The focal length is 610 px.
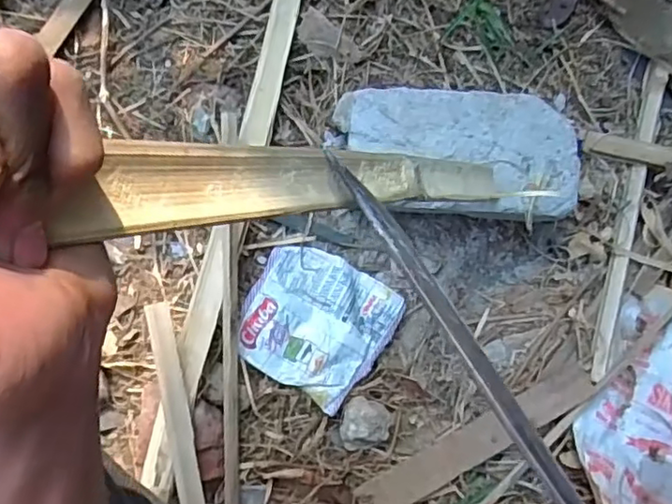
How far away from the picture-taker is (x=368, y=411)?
1.718ft

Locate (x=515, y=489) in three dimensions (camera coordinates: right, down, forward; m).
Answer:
(0.156, 0.206, 0.526)

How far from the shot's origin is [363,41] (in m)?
0.572

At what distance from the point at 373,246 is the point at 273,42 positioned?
0.208 m

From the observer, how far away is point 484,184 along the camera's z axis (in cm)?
47.9

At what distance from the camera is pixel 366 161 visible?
31.9 centimetres

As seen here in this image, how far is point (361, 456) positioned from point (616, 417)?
23.6 cm

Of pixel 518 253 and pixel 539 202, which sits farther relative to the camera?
pixel 518 253

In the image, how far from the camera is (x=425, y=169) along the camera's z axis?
38.7 cm

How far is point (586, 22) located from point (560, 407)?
0.373 meters

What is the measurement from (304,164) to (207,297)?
0.890ft

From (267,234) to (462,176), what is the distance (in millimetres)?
196

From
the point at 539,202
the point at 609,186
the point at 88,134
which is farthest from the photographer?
the point at 609,186

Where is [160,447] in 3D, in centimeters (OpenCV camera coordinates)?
(-14.2, 15.9, 49.3)

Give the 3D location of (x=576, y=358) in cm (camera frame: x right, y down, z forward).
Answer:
(21.7, 9.6, 54.8)

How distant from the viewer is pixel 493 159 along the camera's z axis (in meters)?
0.509

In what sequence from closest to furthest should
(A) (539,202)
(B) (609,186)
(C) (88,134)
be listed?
1. (C) (88,134)
2. (A) (539,202)
3. (B) (609,186)

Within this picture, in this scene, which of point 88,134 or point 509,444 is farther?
point 509,444

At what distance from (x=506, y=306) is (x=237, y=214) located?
0.405 metres

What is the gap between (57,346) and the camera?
0.139 metres

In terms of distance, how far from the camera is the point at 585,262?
57.7 cm

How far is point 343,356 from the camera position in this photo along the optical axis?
1.769ft
